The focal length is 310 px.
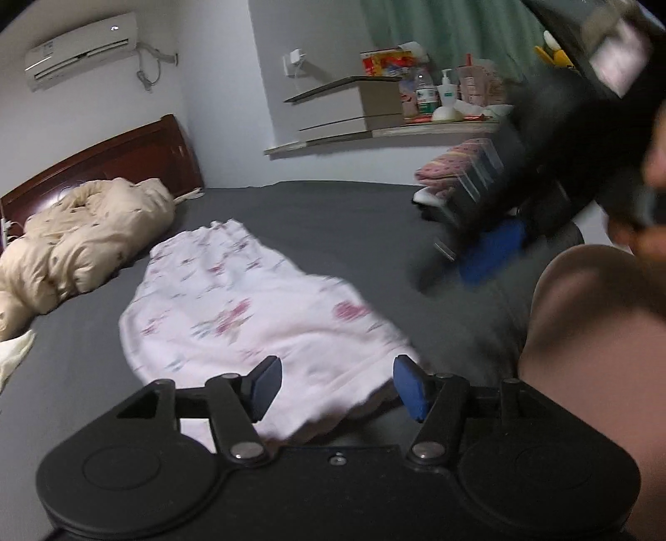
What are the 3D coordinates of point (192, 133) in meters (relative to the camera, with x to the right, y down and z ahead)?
(-0.958, -0.996, 1.703)

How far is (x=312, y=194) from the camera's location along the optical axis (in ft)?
2.632

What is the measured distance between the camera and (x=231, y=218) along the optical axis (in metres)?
0.826

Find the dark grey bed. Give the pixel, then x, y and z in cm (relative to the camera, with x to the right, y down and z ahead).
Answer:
(333, 217), at (-0.9, -13.5, 61.1)

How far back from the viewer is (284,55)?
0.949m

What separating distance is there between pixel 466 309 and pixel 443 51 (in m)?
1.241

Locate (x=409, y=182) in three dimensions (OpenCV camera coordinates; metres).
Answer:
(0.174, -0.252, 0.719)

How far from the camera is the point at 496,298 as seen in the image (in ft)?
0.952

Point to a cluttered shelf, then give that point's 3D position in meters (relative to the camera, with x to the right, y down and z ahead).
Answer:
(416, 104), at (0.277, -0.633, 0.934)

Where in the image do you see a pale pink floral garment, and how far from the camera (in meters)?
(250,316), 0.255 meters

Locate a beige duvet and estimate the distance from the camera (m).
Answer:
(79, 237), 0.567 m

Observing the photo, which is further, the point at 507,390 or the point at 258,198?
the point at 258,198

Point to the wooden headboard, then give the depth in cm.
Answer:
[125, 154], 144.3 cm

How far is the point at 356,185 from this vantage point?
783mm

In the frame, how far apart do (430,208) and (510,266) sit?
193 millimetres

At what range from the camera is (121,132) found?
1442 mm

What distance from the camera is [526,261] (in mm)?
339

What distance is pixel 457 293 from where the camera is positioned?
12.27 inches

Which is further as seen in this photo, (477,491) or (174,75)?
(174,75)

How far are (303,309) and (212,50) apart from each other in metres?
1.557

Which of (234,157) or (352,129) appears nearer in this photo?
(352,129)

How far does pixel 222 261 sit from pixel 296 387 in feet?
1.258
